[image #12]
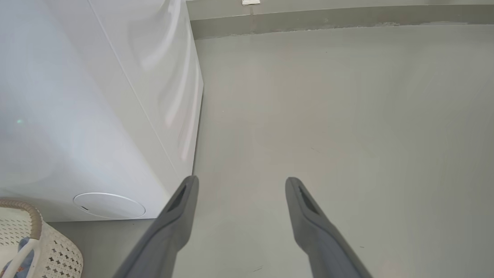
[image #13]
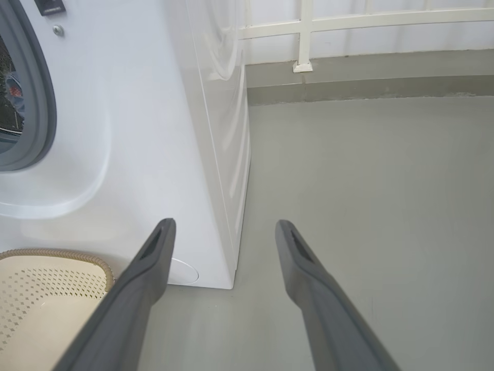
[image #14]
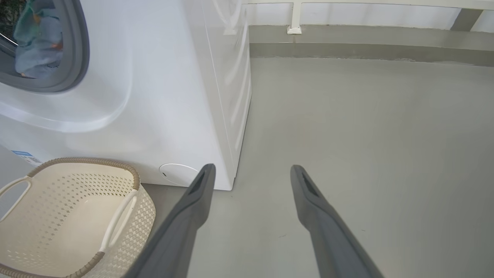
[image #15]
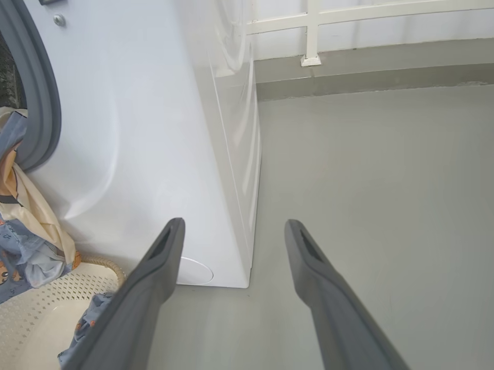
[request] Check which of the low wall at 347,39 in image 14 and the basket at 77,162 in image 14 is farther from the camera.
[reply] Looks like the low wall.
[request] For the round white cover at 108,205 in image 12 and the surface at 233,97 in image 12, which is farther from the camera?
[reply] The farther one is the surface at 233,97 in image 12.
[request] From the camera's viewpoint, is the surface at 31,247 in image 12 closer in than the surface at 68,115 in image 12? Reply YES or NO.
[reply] NO
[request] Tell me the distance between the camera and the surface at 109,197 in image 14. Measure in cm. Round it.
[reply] About 49 cm.
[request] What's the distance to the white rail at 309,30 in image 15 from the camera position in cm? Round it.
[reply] Around 88 cm.
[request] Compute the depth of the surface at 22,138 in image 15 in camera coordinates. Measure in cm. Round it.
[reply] 27 cm from the camera.
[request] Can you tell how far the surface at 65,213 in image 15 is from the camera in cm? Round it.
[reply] The depth is 33 cm.
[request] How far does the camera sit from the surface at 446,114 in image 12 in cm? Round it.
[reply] Its depth is about 53 cm.
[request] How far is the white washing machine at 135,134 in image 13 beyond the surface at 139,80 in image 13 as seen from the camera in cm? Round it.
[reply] It's 4 cm farther away.
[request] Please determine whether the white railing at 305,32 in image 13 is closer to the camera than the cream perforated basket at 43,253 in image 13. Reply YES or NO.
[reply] NO
